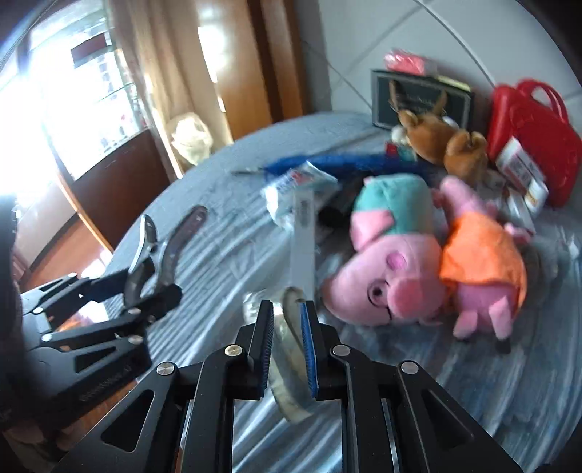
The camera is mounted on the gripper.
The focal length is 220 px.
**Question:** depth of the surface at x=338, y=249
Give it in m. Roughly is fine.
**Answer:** about 0.26 m

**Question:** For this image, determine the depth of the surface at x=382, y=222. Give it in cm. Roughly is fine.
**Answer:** about 19 cm

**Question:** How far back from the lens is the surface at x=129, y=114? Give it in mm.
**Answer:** about 1119 mm

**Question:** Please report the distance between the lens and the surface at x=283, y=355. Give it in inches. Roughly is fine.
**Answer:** about 5 in

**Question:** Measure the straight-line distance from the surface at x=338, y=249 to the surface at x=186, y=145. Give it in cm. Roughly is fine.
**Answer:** about 124 cm

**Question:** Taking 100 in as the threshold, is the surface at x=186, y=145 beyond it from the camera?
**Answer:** no

